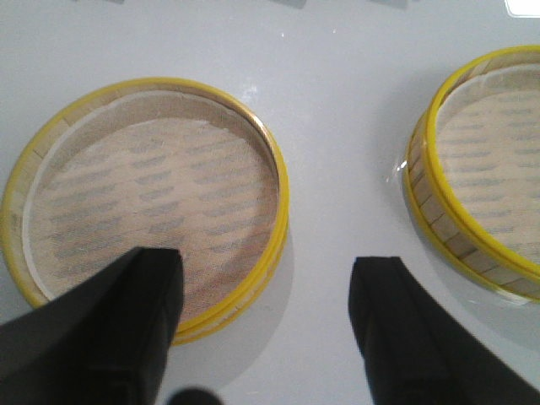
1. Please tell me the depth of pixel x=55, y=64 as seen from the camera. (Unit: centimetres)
45.0 cm
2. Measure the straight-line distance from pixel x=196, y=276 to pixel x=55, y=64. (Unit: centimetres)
29.3 cm
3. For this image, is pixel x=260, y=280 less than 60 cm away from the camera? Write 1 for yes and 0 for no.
1
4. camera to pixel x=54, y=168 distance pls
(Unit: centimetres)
37.4 cm
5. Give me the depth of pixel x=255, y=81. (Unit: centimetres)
44.0 cm
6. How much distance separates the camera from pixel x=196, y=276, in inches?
12.8 in
